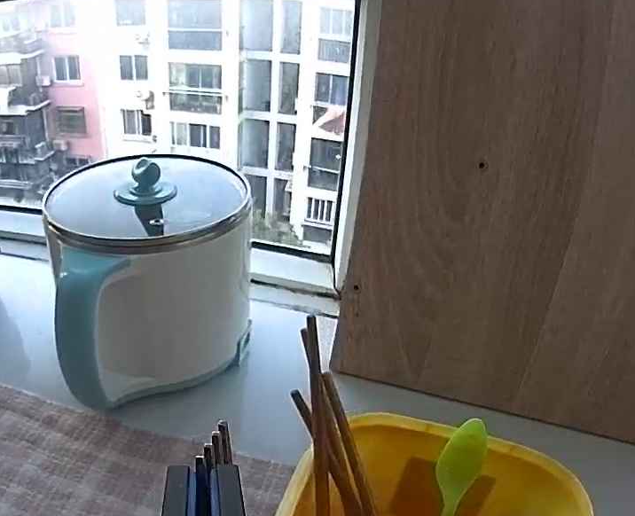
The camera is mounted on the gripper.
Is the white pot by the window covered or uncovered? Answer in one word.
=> Covered
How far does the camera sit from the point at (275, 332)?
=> 51.9 cm
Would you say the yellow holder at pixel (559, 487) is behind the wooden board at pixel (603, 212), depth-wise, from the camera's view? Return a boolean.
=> false
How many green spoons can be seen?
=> There is one green spoon.
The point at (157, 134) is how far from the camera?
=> 56.5 cm
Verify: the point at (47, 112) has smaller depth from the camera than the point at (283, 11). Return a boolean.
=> false
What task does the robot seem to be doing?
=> The exact task isn't clear, but it may involve the utensils in the yellow container.
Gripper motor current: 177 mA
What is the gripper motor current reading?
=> The gripper motor current is 177 mA.
